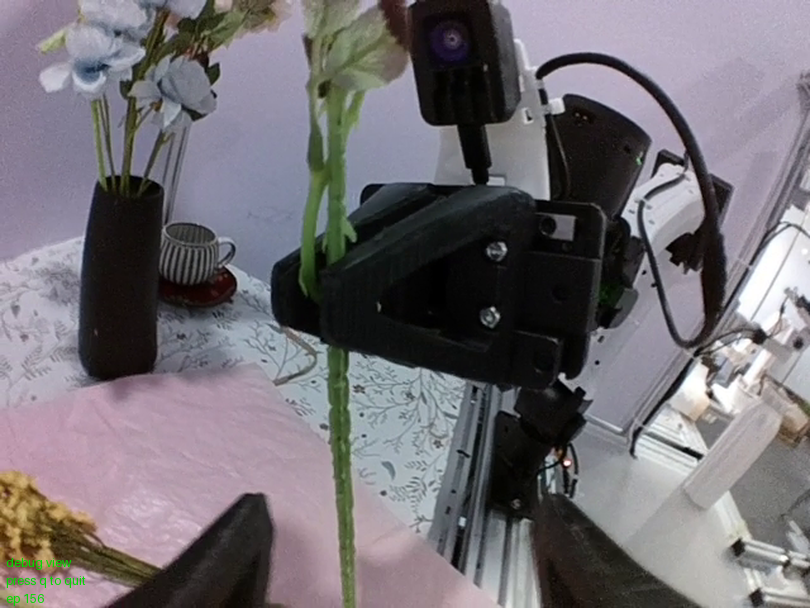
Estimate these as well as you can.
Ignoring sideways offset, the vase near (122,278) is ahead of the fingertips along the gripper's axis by 10.5 inches.
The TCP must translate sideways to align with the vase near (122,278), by 10.6 inches to the left.
